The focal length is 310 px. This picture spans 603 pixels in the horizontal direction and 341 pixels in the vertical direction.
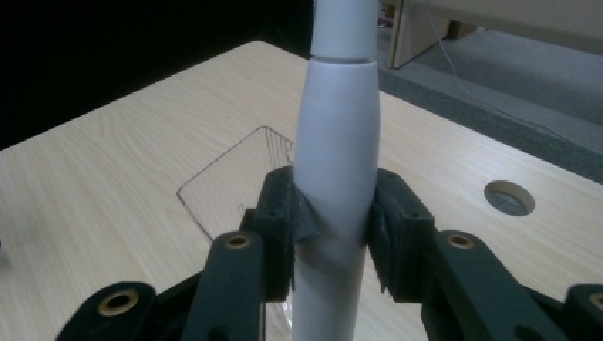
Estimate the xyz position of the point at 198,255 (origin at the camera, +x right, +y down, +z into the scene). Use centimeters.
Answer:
(-10.3, 8.5, 31.0)

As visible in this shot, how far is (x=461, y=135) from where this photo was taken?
0.41 m

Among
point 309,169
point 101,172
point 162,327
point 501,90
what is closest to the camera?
point 162,327

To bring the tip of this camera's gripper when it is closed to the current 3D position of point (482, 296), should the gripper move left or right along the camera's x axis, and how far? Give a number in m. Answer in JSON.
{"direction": "right", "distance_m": 0.023}

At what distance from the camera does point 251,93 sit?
50.8 cm

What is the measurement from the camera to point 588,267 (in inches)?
11.06

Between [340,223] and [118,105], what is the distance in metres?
0.53

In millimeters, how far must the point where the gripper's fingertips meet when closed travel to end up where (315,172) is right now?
29

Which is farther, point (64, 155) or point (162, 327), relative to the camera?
point (64, 155)

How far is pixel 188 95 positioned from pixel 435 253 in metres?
0.51

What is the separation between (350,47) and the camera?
0.07 m

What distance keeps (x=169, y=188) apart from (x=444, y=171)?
33.1 cm

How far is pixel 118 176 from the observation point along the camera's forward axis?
1.282 ft

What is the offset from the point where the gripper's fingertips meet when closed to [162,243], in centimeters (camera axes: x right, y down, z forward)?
(-15.2, 7.0, 20.8)

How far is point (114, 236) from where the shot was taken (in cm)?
33.0

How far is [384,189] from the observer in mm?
87

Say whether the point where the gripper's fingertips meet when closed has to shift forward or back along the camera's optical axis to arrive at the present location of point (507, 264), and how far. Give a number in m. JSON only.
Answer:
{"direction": "forward", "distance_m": 0.174}

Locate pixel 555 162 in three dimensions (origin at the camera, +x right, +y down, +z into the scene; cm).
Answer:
(98.7, -2.9, 118.9)

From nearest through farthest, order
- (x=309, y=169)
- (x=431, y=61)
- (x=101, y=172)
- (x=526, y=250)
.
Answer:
(x=309, y=169)
(x=526, y=250)
(x=101, y=172)
(x=431, y=61)

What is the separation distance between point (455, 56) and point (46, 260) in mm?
1999

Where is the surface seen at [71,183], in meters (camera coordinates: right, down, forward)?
(-0.289, 0.018, 0.387)

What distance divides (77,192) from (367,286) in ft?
1.17

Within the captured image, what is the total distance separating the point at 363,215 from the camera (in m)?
0.09

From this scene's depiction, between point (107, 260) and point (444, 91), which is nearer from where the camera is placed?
point (107, 260)

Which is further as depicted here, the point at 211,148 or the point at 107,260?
the point at 211,148

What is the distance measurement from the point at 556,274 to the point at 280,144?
275 mm

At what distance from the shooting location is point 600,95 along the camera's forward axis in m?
1.45
